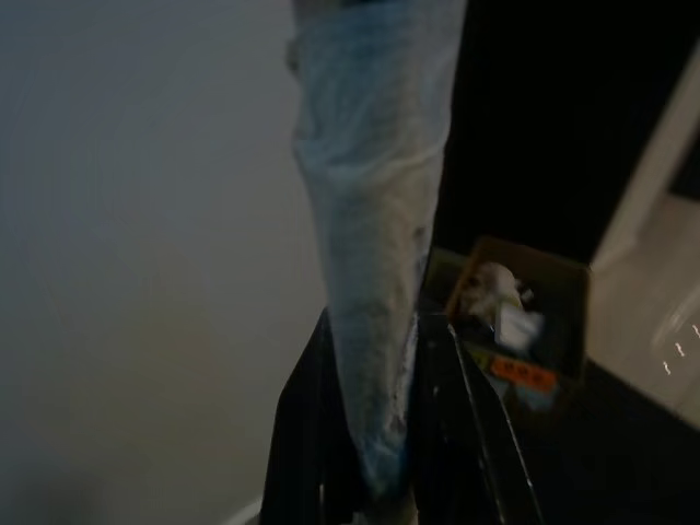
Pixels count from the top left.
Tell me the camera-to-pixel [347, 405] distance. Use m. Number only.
0.065
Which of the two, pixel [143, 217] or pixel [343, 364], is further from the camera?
pixel [143, 217]
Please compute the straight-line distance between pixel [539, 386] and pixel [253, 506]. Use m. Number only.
0.550
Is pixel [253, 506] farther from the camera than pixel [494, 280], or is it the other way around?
pixel [494, 280]
